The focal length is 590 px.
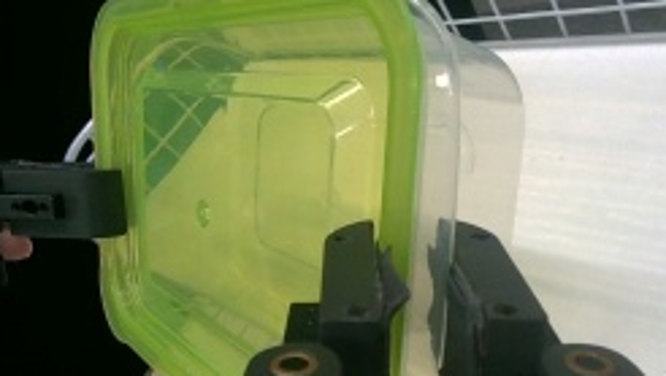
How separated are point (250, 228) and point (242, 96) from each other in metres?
0.043

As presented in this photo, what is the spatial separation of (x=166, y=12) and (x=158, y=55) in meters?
0.022

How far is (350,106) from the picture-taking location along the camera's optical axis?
17.2cm

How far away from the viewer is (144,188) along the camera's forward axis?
21.9 centimetres

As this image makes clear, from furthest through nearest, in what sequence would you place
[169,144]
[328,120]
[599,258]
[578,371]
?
[599,258], [169,144], [328,120], [578,371]

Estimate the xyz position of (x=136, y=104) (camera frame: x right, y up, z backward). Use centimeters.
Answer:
(-6.8, 2.9, -21.1)

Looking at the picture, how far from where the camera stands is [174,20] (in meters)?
0.187

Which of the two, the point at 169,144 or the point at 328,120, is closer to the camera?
the point at 328,120

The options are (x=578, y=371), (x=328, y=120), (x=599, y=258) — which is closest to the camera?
(x=578, y=371)

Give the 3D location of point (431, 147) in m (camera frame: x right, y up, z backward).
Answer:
(0.016, 0.006, -0.094)

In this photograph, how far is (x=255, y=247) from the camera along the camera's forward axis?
0.195 meters

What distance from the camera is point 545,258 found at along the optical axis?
1.253 ft

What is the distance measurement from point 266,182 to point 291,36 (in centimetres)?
4.6

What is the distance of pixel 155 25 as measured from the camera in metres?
0.195

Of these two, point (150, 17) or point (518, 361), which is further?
point (150, 17)

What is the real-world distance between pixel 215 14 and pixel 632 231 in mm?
299

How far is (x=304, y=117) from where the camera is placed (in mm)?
179

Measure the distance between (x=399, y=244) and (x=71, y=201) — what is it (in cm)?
15.4

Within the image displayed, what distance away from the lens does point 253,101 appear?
19.0 centimetres

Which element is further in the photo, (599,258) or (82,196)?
(599,258)

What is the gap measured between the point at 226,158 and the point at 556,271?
259 millimetres

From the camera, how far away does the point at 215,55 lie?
195 millimetres

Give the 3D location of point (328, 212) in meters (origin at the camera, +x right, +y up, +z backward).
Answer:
(-0.001, -0.008, -0.179)
